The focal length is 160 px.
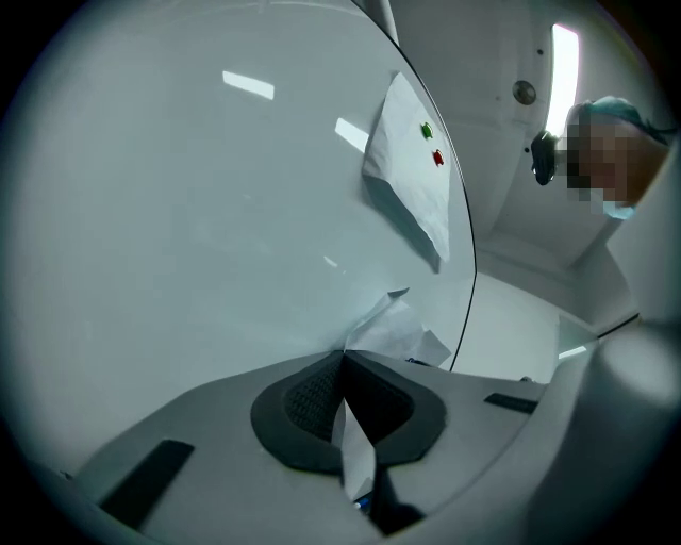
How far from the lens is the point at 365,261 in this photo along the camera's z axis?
0.391 feet

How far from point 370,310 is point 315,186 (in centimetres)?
10.2

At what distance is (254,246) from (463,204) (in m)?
0.536

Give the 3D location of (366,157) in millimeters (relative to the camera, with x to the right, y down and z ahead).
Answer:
(20, -93, 113)

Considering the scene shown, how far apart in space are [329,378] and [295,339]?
33mm

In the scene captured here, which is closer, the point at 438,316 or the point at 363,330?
the point at 363,330

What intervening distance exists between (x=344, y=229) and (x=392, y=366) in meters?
0.089

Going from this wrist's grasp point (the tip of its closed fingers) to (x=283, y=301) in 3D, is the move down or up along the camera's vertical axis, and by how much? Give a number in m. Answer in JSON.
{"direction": "up", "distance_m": 0.038}

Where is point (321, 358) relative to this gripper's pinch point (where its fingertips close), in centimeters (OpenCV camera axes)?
(-2.1, 0.3, -1.4)

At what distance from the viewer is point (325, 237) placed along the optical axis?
0.095 m

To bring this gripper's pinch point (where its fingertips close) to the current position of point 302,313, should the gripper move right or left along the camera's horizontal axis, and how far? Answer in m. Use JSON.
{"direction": "left", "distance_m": 0.030}

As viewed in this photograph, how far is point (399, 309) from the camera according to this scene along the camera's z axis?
0.146m

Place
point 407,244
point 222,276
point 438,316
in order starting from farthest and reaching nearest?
point 438,316
point 407,244
point 222,276

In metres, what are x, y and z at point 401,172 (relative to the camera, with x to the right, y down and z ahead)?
(0.055, -0.092, 0.131)

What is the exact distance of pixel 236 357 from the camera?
65mm

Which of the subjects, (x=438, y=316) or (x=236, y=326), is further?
(x=438, y=316)

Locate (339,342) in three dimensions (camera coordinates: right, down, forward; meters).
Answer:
(-0.001, 0.050, 0.108)

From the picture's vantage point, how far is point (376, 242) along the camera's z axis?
4.98 inches

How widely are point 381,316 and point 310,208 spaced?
0.105 m

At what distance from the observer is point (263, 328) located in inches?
2.92

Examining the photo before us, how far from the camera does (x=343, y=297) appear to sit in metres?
0.107

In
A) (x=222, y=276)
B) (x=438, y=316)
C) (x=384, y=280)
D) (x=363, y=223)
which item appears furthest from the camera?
(x=438, y=316)

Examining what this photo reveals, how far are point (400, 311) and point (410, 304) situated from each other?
0.034 meters

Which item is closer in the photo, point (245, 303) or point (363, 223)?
point (245, 303)

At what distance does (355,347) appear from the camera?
0.412 ft

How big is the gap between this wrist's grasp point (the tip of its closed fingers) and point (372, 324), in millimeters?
30

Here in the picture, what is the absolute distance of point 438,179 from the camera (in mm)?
225
